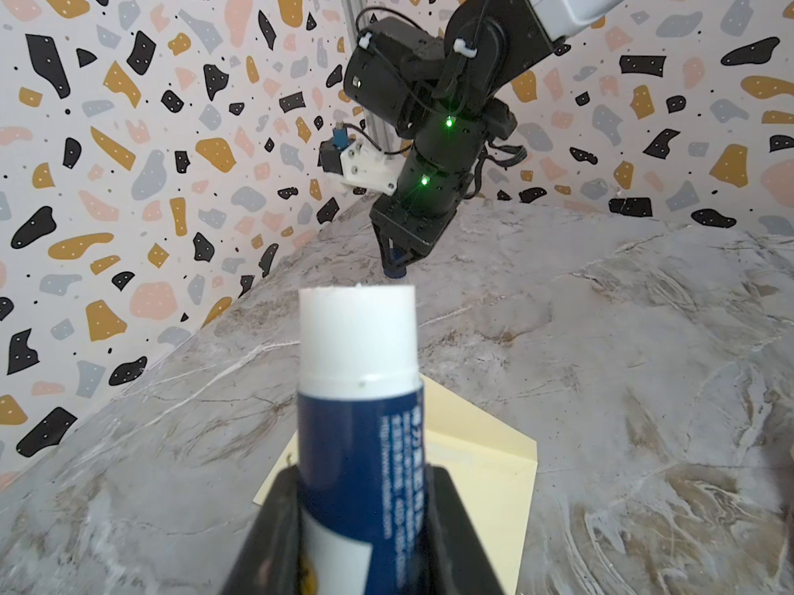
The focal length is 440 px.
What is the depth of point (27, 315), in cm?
47.4
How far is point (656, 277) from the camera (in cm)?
49.6
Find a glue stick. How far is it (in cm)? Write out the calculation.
Pixel: (357, 365)
Endpoints: (299, 453), (422, 451)
Size in the image = sqrt((422 - 299)^2 + (453 - 451)^2) = 123 px
Real size: about 2.1 cm
Depth = focal length * real size / size in the image = 440 * 2.1 / 123 = 7.5 cm
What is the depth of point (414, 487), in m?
0.071
